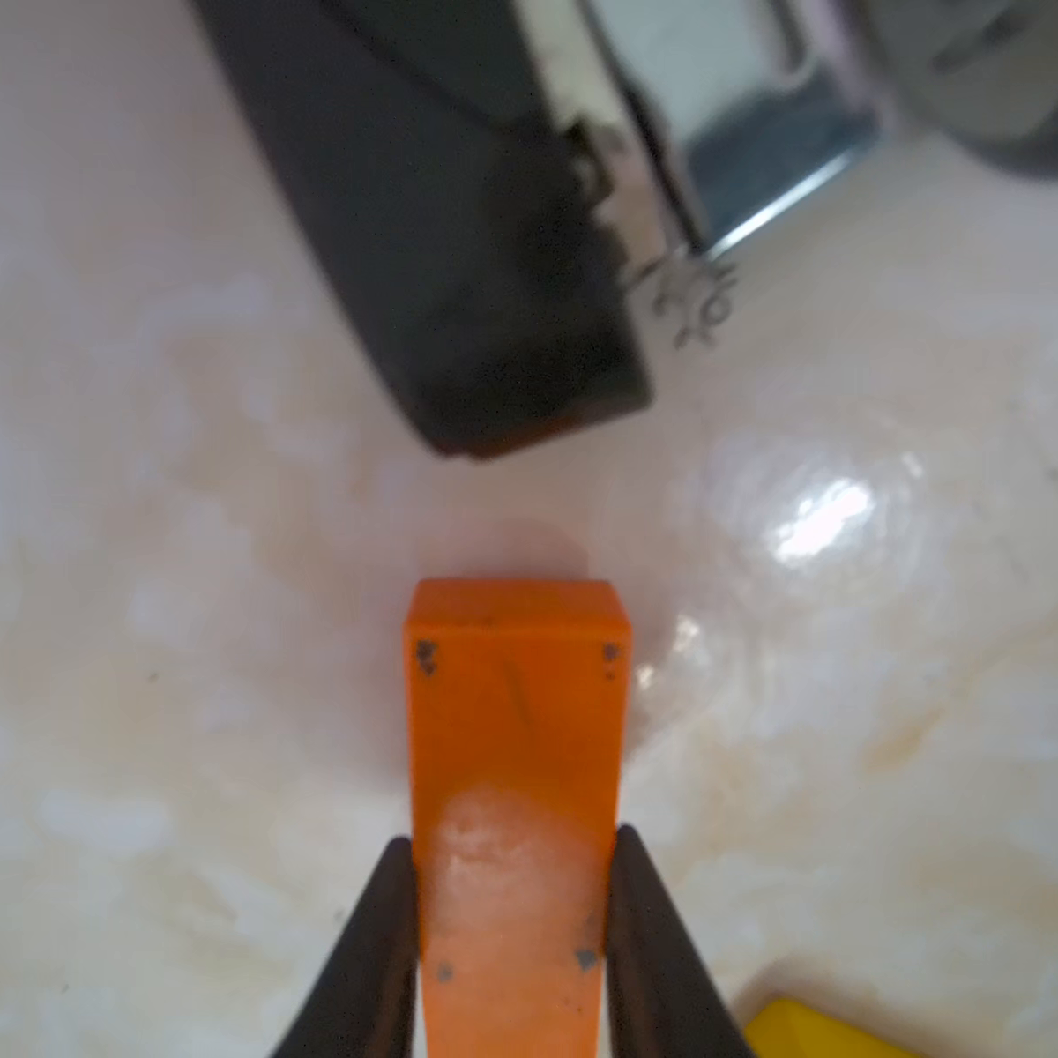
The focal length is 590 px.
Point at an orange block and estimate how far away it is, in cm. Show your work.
Location: (517, 651)
Edges: (413, 819), (614, 819)
Size in the image = 614 - 413 = 201 px
Actual size ≈ 2.7 cm
Distance = focal length × actual size / size in the image = 590 × 2.7 / 201 = 7.9 cm
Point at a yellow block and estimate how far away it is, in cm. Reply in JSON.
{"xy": [799, 1023], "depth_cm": 11.7}
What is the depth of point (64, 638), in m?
0.100
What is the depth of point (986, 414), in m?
0.080
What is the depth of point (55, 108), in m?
0.073
